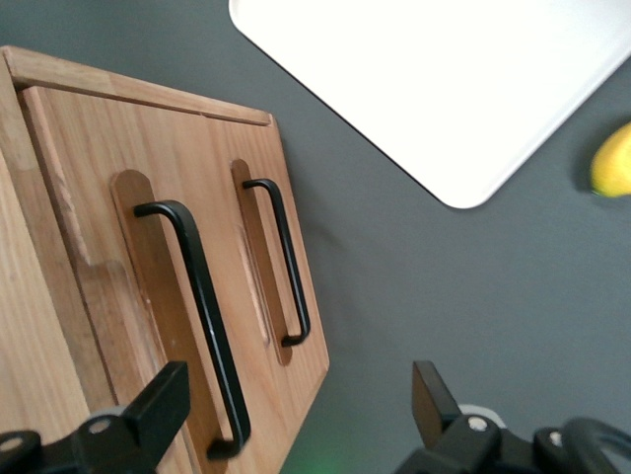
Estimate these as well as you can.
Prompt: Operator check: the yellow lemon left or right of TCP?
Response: right

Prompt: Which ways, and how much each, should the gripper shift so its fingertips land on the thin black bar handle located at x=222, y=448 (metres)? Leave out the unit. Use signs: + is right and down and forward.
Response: -0.053, 0.092, 0.075

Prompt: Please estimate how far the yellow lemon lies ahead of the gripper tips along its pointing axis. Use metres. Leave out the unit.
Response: 0.212

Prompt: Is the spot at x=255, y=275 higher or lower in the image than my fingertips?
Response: higher

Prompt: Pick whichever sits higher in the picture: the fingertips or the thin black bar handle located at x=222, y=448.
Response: the fingertips

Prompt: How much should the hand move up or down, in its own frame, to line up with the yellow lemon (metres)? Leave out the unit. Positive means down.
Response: -0.101

